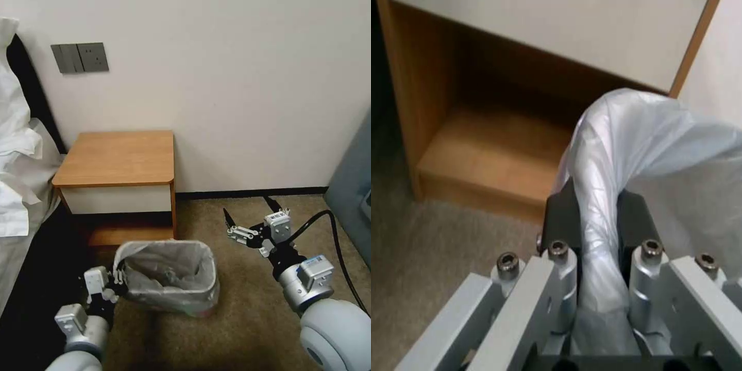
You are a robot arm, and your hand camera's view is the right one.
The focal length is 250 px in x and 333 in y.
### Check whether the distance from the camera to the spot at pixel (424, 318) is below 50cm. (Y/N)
Y

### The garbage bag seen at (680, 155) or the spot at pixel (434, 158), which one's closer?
The garbage bag seen at (680, 155) is in front.

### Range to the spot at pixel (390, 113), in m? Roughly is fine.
It's 0.58m away.

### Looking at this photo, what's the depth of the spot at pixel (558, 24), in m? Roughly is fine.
Close to 0.30m.

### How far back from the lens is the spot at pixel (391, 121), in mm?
Roughly 583mm from the viewpoint.

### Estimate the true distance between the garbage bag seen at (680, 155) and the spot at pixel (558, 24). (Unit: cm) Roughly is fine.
Looks like 22cm.

